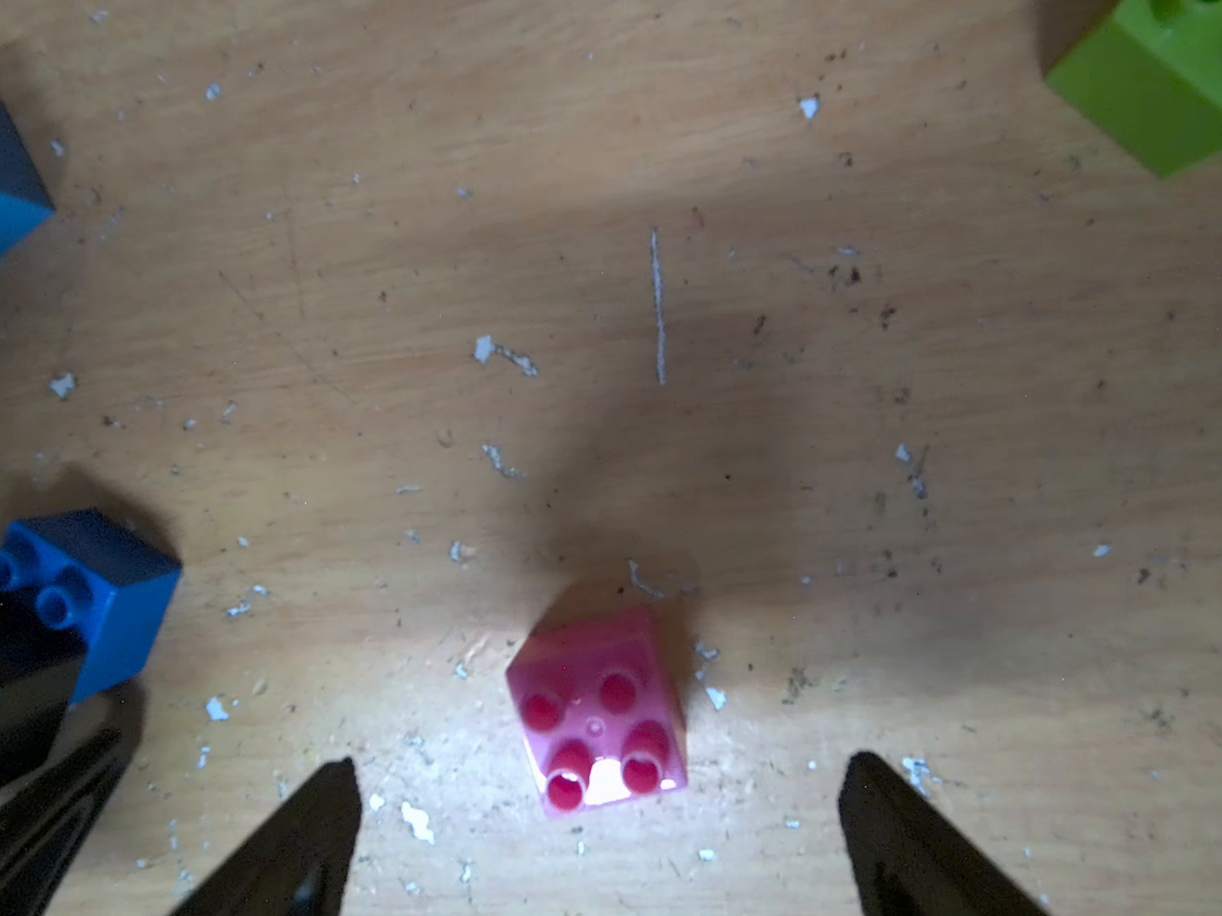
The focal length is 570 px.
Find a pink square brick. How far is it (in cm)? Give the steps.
Pixel: (594, 696)
Endpoints: (525, 733), (675, 694)
Size in the image = sqrt((675 - 525)^2 + (733 - 694)^2) = 155 px
True size ≈ 3.1 cm
Distance from the camera = focal length * true size / size in the image = 570 * 3.1 / 155 = 11.4 cm
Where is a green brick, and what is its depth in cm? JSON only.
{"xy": [1220, 37], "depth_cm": 9.5}
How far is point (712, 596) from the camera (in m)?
0.132
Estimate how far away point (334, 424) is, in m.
0.143
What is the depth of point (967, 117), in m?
0.119
